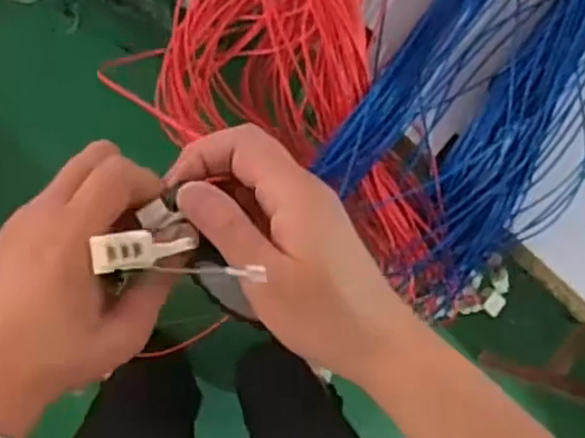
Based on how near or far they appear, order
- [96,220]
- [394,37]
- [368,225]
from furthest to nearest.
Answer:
[368,225], [394,37], [96,220]

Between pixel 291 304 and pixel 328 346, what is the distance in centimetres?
2.7

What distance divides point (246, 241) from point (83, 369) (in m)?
0.09

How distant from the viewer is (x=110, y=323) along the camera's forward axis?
1.037 ft

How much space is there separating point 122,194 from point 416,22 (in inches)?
15.18

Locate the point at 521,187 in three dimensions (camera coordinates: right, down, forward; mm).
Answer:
(194, -26, 637)

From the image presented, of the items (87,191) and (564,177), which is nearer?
(87,191)

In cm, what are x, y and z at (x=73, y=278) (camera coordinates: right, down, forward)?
(-9.5, 2.6, 31.2)

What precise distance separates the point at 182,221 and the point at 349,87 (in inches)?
12.71

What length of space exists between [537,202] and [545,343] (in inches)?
32.06

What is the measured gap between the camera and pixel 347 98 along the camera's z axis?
62.6 centimetres

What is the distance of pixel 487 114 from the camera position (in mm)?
634

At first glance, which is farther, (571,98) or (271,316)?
(571,98)

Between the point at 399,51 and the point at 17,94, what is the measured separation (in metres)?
0.90

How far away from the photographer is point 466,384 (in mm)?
351

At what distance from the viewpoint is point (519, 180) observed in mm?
636

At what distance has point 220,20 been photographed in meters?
0.63

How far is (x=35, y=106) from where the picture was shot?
1.32m

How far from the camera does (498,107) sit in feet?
2.08

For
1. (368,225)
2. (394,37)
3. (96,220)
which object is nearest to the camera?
(96,220)

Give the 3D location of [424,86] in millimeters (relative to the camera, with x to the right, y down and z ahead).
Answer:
(111, -112, 634)

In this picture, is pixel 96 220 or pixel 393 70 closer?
pixel 96 220

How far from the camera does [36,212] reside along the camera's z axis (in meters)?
0.32
